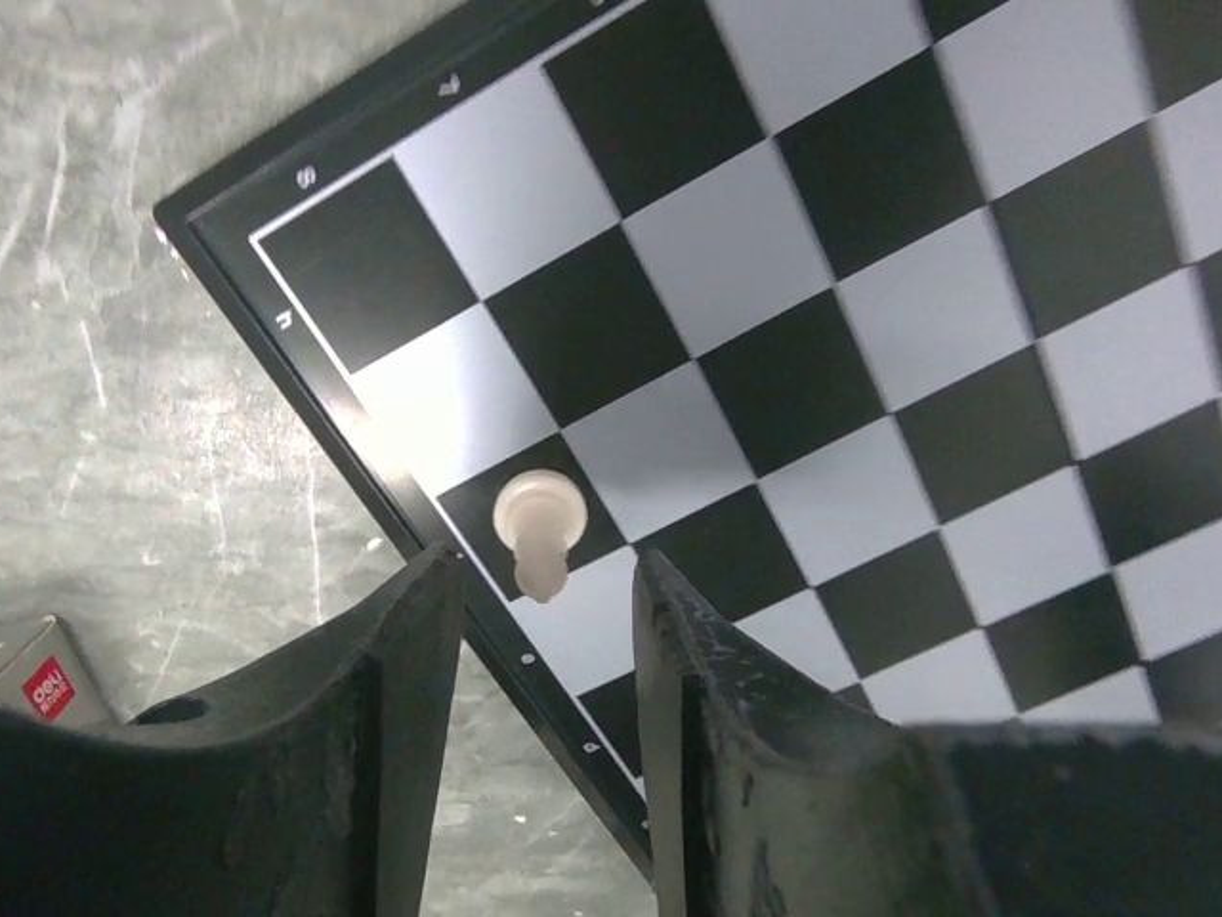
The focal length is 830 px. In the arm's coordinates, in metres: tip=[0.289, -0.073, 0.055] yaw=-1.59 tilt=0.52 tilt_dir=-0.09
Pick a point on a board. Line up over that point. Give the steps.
Board: pixel (900, 277)
Spot straight below the gripper: (546, 525)
Gap right in the image ≈ 0.071 m
Gap up in the image ≈ 0.045 m
Image right, in the arm's axes = (cos(yaw), sin(yaw)) = (cos(-1.59), sin(-1.59)) = (-0.019, -1.000)
Image up, in the arm's axes = (-sin(yaw), cos(yaw)) = (1.000, -0.019)
Move = gap right × image right + gap up × image up = 0.071 × (-0.019, -1.000) + 0.045 × (1.000, -0.019) = (0.044, -0.072) m
New position = tip + move = (0.289, -0.073) + (0.044, -0.072) = (0.333, -0.145) m
Distance to move = √(0.044² + (-0.072)²) = 0.084 m
Lined up already (within 0.02 m)? 0.084 ≥ 0.02, so no
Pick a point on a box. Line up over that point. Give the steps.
Box: pixel (12, 663)
Spot straight below the gripper: (546, 525)
Gap right in the image ≈ -0.126 m
Gap up in the image ≈ -0.044 m
Image right, in the arm's axes = (cos(yaw), sin(yaw)) = (cos(-1.59), sin(-1.59)) = (-0.019, -1.000)
Image up, in the arm's axes = (-sin(yaw), cos(yaw)) = (1.000, -0.019)
Move = gap right × image right + gap up × image up = -0.126 × (-0.019, -1.000) + (-0.044) × (1.000, -0.019) = (-0.042, 0.127) m
New position = tip + move = (0.289, -0.073) + (-0.042, 0.127) = (0.247, 0.054) m
Distance to move = √((-0.042)² + 0.127²) = 0.134 m
Lined up already (within 0.02 m)? 0.134 ≥ 0.02, so no
